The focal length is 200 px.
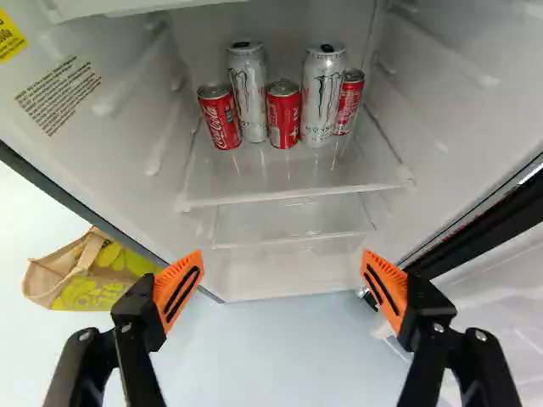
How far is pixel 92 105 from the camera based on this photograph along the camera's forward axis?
0.183 meters

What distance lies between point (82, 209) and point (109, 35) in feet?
0.602

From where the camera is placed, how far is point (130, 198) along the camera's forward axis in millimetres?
226

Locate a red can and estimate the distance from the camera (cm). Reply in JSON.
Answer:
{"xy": [219, 117], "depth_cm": 34.2}

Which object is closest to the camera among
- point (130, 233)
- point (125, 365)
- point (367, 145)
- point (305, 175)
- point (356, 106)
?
point (125, 365)

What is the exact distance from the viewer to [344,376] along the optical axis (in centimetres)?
50.7

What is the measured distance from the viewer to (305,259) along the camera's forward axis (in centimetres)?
67.3

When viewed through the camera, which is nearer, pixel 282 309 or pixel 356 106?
pixel 356 106

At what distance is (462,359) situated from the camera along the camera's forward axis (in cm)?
10.1

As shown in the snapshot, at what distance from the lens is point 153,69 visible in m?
0.285

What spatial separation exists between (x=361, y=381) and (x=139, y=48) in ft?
2.572

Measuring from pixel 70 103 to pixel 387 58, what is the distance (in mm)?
457

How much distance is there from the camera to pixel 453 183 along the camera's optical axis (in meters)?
0.262

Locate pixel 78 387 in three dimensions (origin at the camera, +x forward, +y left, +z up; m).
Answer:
(0.079, 0.083, -0.072)

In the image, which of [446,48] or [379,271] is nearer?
[379,271]

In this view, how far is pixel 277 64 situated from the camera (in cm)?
40.6

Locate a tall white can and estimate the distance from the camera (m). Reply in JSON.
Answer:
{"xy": [248, 91], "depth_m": 0.326}

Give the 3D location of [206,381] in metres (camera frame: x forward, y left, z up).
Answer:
(0.510, 0.188, -0.434)

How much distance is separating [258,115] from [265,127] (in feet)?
0.103

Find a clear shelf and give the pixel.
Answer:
(293, 175)
